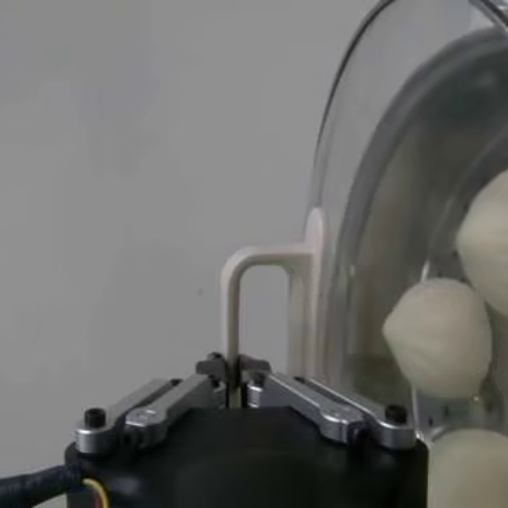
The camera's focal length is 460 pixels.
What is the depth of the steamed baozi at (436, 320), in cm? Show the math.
Physical span ≈ 7.3 cm
Opposite edges: (436, 279), (436, 396)
Span in pixels = 396 - 279 = 117 px
Depth = focal length × physical span / span in pixels = 460 × 7.3 / 117 = 28.7 cm
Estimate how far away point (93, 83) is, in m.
0.54
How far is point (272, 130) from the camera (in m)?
0.54
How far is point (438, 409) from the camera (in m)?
0.31
